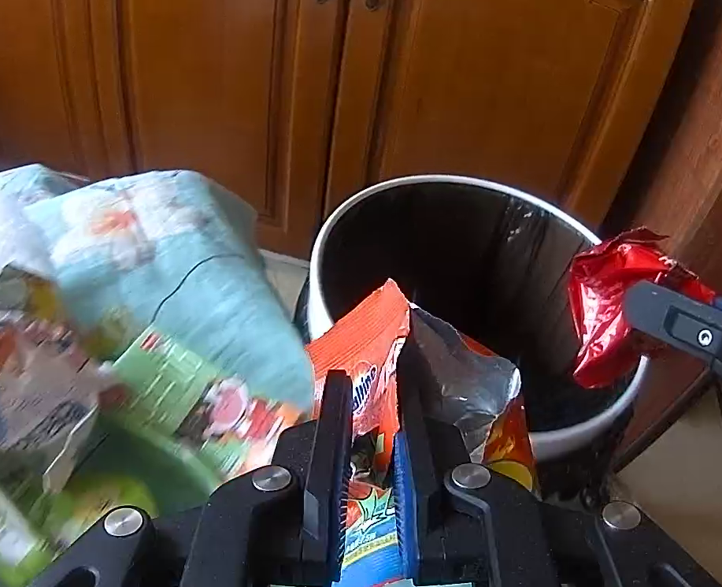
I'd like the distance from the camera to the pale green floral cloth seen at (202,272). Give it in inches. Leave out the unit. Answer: 11.5
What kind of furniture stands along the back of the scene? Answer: Brown wooden cabinets
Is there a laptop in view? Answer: No
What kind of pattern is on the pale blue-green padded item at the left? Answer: A floral pattern
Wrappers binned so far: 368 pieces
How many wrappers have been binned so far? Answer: 368 pieces
